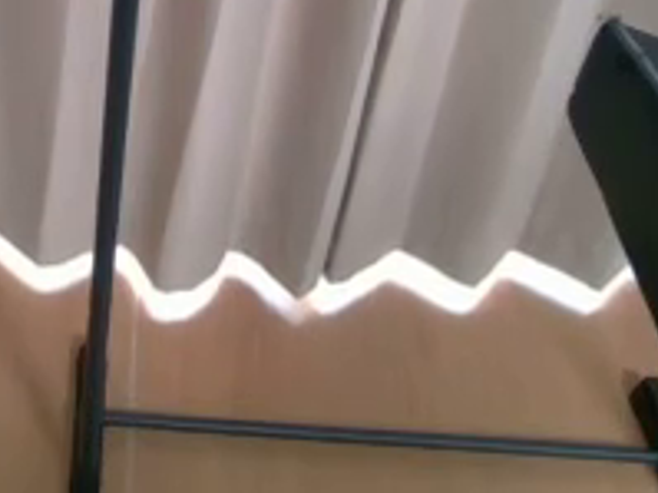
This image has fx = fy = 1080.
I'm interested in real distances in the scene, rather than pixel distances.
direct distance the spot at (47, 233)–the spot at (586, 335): 78 cm.
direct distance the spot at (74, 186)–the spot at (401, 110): 44 cm.
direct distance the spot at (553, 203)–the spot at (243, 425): 54 cm.
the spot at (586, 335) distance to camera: 167 cm.
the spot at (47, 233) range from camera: 150 cm.
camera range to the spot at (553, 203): 161 cm.
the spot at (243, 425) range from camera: 143 cm.
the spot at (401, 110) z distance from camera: 141 cm.
